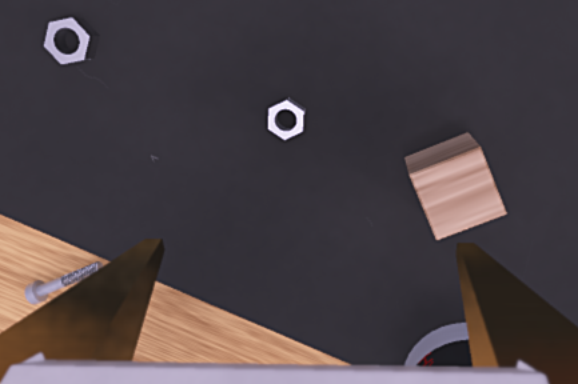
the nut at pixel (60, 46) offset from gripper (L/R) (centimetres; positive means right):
-12.5
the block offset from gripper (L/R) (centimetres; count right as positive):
5.4
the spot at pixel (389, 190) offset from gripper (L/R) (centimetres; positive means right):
2.9
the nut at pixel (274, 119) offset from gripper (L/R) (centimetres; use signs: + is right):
-2.5
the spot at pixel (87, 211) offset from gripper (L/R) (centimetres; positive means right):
-12.2
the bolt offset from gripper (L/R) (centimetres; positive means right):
-14.5
